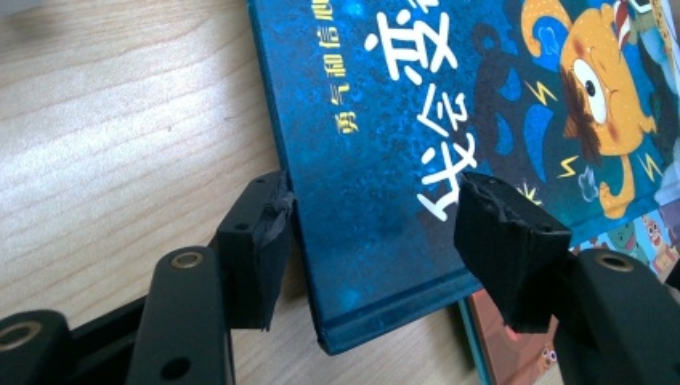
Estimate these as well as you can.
point <193, 26> camera depth = 12.1 cm
distance from camera to point <658, 255> = 21.1 cm
point <193, 26>–point <153, 254> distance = 7.9 cm
point <582, 321>-point <284, 201> closer to camera = Point <582, 321>
point <44, 52> camera depth = 10.1 cm
point <64, 29> observed depth = 10.4 cm
point <153, 254> camera depth = 10.9 cm
